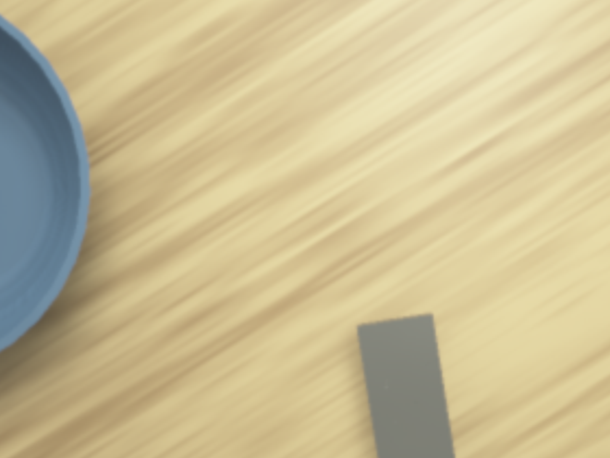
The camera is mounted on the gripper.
Q1. Checking: how far is point (598,312) from my camera right now? No need to be exact.
A1. I'd estimate 23 cm.

Q2. Tell me the distance from the camera to the block located at (408,402). No need to be exact.
A2. Roughly 23 cm.

Q3. How far away does point (347,336) sit from the point where this was shot? No need to be exact.
A3. Depth: 25 cm.

